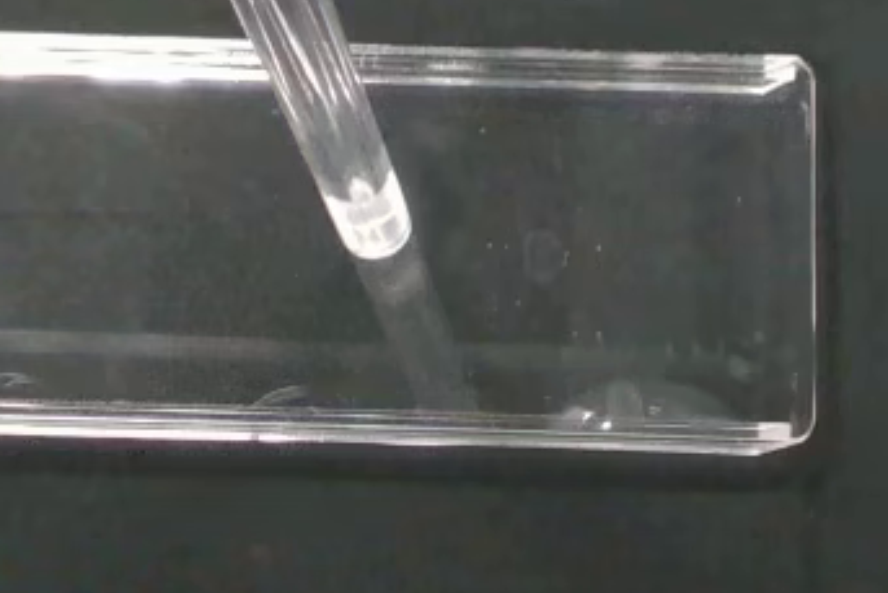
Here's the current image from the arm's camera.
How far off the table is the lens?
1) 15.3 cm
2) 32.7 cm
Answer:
2
